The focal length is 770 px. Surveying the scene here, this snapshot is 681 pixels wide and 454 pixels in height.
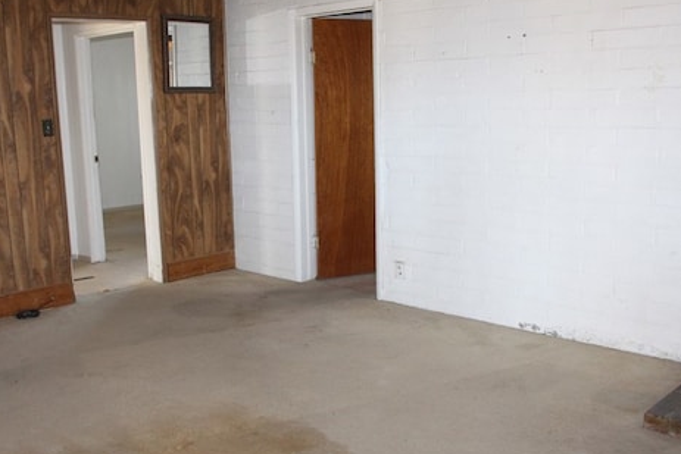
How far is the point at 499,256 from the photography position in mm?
4702

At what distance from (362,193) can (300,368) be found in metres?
2.40

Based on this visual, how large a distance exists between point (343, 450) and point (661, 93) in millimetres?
2407

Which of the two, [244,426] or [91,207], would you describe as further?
[91,207]

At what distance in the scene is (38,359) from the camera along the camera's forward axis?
4.17 metres

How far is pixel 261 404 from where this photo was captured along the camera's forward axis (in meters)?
3.53

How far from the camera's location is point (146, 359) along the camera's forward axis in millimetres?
4161

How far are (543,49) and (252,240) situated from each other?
287cm

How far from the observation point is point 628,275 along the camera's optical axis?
4.18 m

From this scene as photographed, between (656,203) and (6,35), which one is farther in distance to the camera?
(6,35)

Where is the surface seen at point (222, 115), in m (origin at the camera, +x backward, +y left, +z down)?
(-6.20, 0.95, -0.90)

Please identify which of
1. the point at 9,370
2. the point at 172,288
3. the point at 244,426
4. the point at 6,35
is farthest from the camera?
the point at 172,288

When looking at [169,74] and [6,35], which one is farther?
[169,74]

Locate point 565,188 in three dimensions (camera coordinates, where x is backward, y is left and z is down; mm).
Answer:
(-4367, -1256, -212)

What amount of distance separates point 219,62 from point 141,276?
1.83 meters

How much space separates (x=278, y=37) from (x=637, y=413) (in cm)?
367

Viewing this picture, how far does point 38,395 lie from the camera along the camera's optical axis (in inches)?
143

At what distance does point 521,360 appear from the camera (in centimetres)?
412

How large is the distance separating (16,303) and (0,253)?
359 mm

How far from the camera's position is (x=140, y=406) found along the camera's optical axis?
11.5ft

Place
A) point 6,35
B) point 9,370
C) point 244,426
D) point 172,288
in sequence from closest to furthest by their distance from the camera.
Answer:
point 244,426 → point 9,370 → point 6,35 → point 172,288

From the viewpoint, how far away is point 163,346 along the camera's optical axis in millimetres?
4383

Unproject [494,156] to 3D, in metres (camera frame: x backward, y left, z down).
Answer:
(-4.64, -0.92, -0.42)
